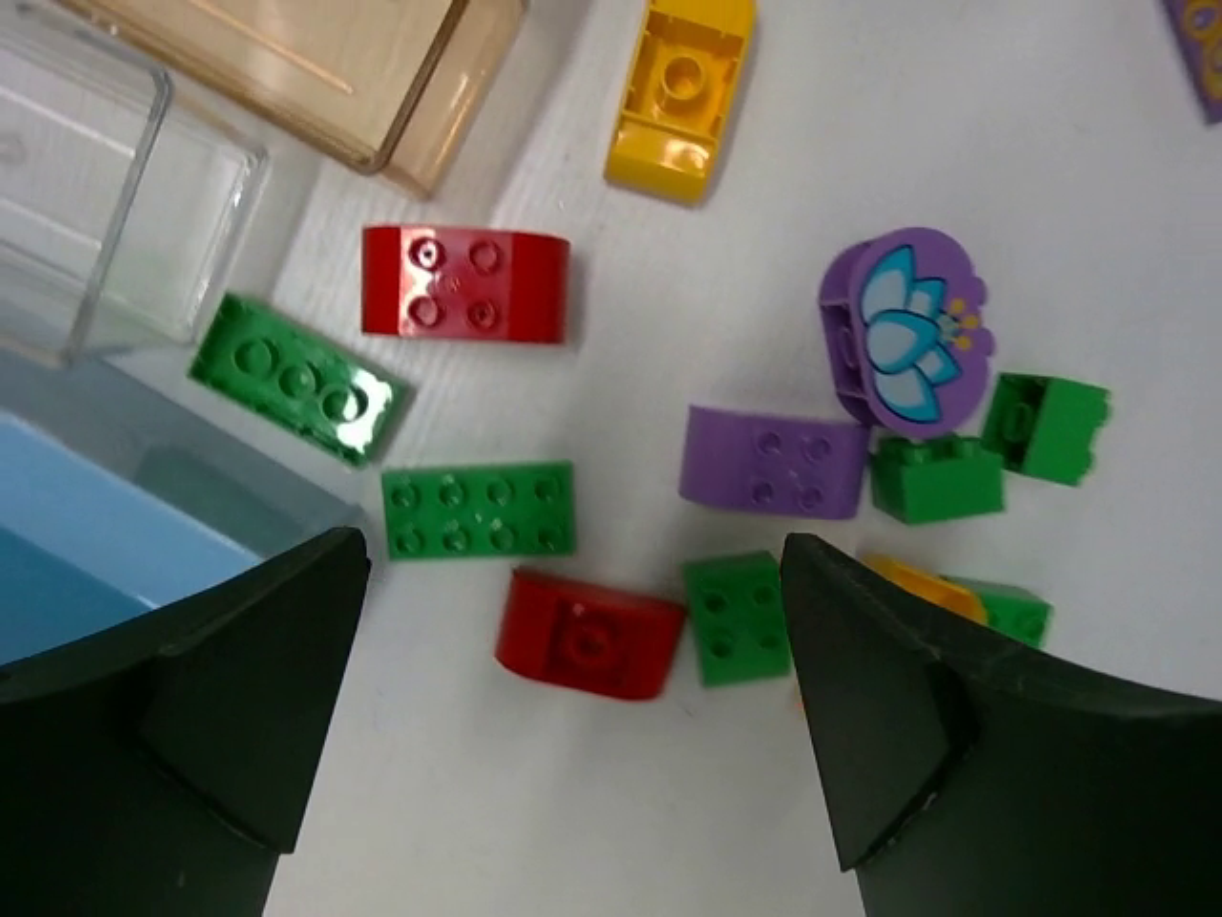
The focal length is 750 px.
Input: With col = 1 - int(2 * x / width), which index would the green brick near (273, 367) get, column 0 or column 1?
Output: column 1
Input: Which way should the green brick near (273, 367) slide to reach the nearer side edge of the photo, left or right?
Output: left
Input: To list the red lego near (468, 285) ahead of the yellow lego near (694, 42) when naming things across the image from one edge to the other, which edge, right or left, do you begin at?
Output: left
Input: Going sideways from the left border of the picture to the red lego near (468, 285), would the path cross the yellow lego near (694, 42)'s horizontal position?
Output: no
